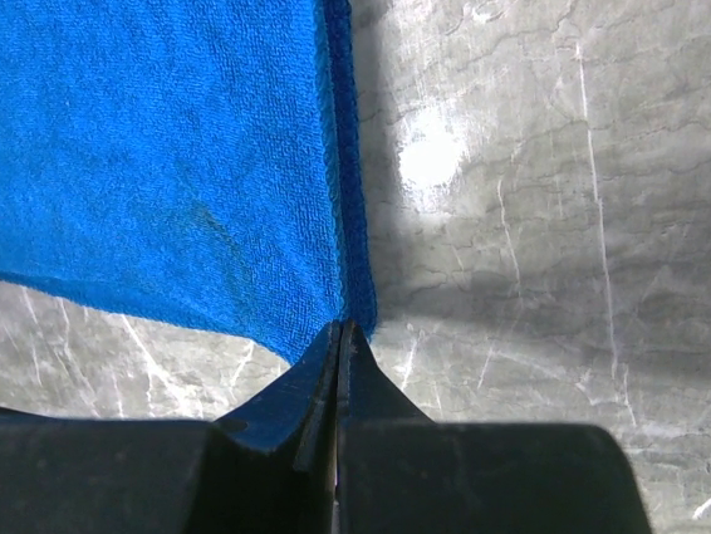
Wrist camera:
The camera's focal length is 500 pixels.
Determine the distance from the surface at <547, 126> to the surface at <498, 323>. About 0.059 m
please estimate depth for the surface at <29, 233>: About 0.223 m
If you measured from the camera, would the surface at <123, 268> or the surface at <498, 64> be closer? The surface at <498, 64>
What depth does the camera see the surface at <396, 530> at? About 0.029 m
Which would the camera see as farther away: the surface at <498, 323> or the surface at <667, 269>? The surface at <498, 323>
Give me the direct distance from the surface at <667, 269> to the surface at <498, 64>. About 0.065 m
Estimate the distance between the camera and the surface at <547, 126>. About 0.116 m
